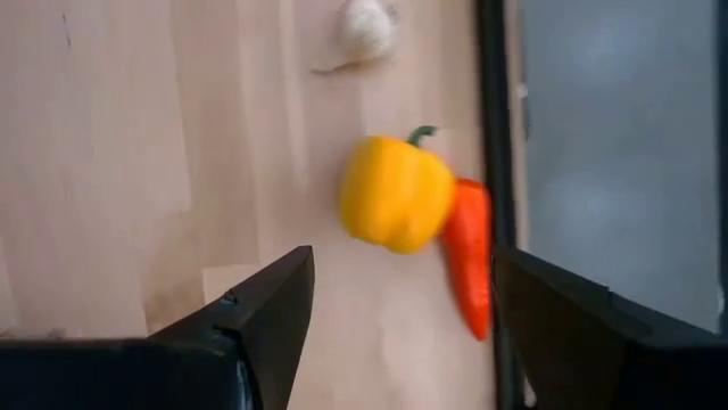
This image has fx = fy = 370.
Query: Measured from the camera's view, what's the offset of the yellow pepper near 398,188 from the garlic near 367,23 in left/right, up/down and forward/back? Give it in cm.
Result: Right 2.0cm, down 11.5cm and back 1.4cm
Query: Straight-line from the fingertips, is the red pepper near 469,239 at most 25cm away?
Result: Yes
